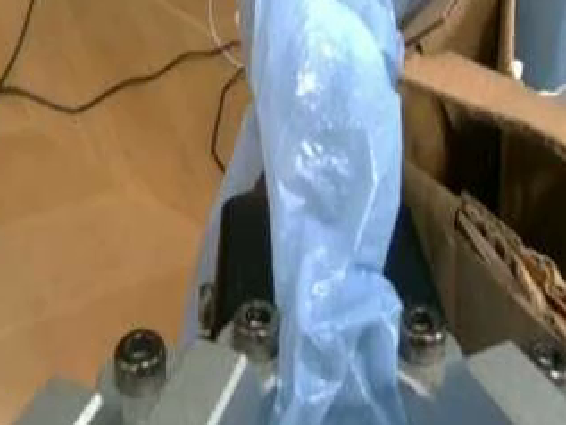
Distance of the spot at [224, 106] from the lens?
124.7cm.
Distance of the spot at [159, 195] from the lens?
108.8cm.
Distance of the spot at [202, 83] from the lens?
124.5cm.
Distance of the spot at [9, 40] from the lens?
108.1cm.
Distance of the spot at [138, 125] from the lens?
112.9cm.
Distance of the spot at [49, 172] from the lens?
100.8cm.
